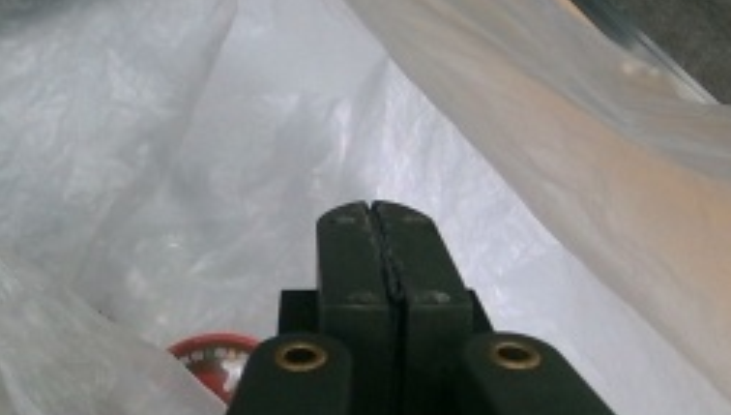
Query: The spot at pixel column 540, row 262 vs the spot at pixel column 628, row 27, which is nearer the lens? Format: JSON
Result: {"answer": "spot at pixel column 540, row 262"}
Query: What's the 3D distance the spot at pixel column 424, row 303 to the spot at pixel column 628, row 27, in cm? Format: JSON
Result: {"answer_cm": 137.2}
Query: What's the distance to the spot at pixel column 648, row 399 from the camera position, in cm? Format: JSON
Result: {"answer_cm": 29.7}
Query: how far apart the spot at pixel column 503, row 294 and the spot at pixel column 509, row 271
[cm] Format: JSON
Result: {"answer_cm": 1.3}
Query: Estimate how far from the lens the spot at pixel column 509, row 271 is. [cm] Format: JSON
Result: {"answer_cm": 32.3}
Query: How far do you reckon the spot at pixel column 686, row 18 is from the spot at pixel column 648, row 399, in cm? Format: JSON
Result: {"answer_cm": 123.5}
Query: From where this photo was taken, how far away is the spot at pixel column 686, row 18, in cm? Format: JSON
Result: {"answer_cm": 131.9}
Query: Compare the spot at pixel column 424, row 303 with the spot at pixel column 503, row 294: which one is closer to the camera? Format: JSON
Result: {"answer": "spot at pixel column 424, row 303"}
